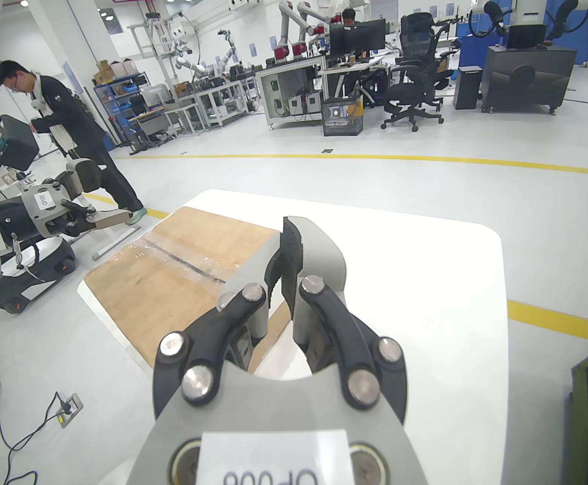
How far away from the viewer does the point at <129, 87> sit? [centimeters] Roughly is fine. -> Around 478 cm
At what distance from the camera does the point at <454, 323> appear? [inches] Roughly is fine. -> Around 13 in
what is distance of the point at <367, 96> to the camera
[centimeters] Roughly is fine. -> Around 332 cm
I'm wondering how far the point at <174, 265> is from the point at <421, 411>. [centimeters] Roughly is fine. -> Around 41 cm
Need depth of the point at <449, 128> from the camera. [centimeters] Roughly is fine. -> Around 236 cm
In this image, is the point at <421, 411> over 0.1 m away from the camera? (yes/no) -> Yes
